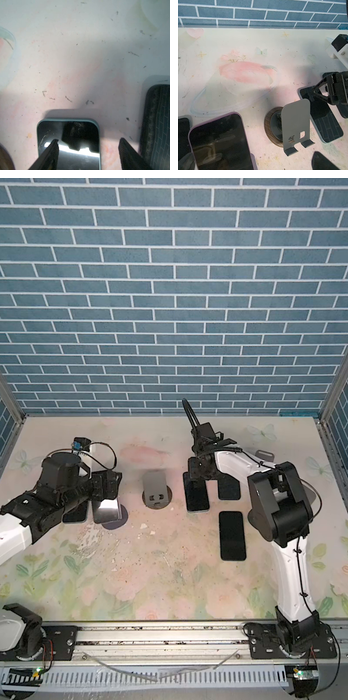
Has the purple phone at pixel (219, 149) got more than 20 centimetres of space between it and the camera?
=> No
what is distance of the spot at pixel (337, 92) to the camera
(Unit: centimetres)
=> About 26.2 centimetres
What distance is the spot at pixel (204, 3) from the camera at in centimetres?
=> About 38.5 centimetres
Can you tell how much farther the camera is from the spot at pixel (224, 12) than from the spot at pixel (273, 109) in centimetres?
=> About 10.4 centimetres
